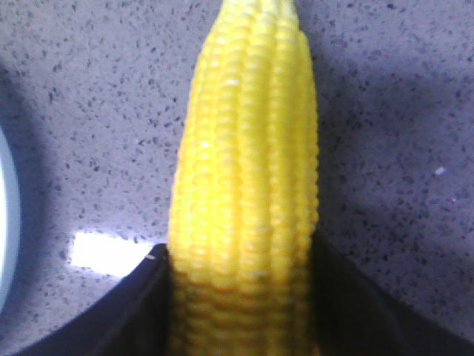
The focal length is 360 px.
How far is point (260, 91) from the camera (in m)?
0.113
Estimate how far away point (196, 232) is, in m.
0.108
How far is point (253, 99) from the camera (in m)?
0.112
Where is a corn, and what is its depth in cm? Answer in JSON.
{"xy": [244, 214], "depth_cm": 10.6}
